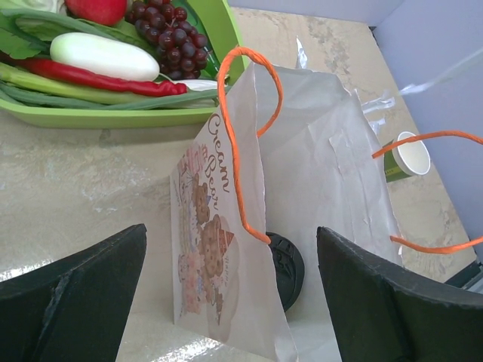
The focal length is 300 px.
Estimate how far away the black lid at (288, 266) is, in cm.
32.8
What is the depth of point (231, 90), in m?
0.24
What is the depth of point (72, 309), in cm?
8.3
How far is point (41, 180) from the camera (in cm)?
37.1
